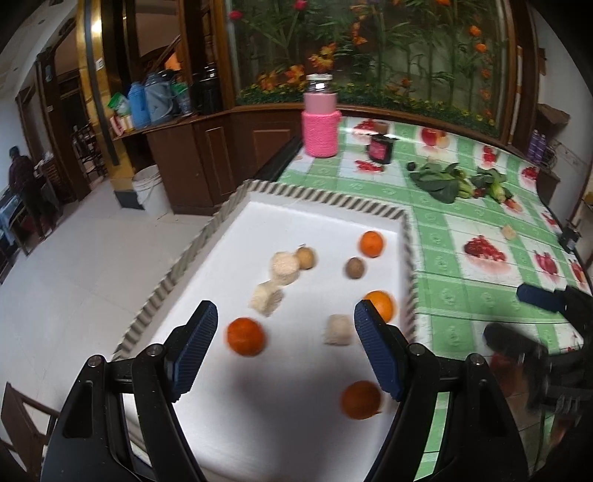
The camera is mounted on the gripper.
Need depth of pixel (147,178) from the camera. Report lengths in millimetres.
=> about 1515 mm
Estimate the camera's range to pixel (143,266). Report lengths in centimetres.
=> about 129.2 cm
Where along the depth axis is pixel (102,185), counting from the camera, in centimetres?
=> about 251.3 cm
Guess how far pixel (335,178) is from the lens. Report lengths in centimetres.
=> about 40.2 cm
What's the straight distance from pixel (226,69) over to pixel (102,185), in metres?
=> about 2.815 m
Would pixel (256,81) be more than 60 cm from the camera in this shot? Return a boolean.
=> true
